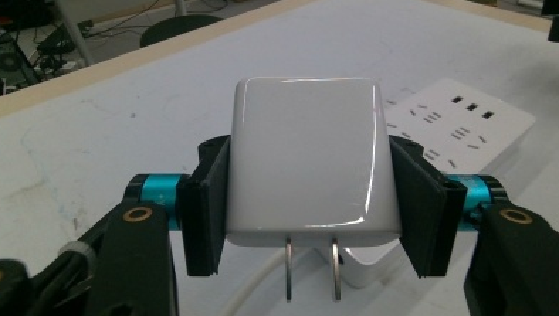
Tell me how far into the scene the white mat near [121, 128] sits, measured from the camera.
The depth is 29.9 cm.
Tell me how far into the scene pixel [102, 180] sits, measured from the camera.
The depth is 25.2 cm.
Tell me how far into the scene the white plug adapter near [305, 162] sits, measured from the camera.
The depth is 9.3 cm.
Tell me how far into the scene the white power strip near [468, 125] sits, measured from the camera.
The depth is 25.1 cm.
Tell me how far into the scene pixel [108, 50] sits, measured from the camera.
The depth is 184.1 cm.
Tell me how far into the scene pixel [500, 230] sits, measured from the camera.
The depth is 6.4 cm.
